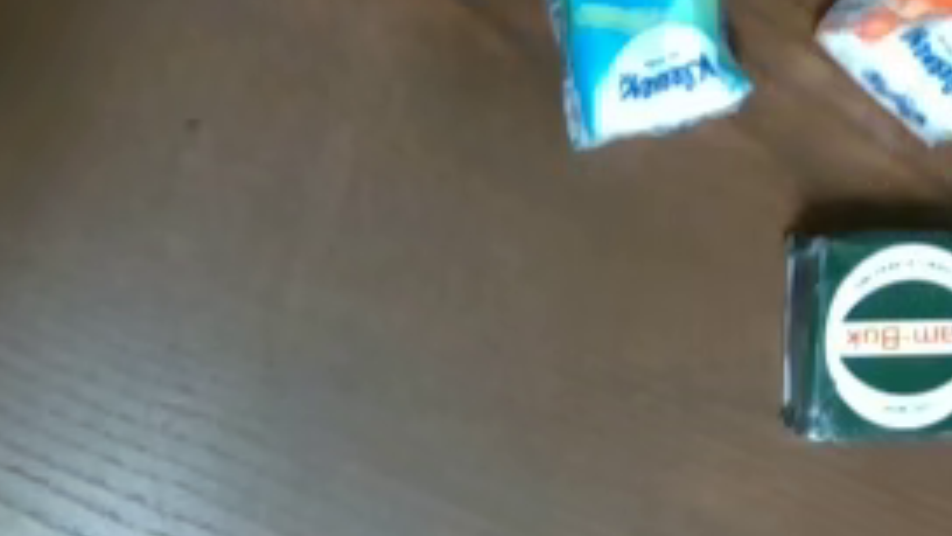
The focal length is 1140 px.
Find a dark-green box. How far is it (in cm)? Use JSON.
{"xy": [890, 289], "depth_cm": 34.0}
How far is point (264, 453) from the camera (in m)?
0.335
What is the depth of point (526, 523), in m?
0.351
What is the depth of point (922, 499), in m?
0.374
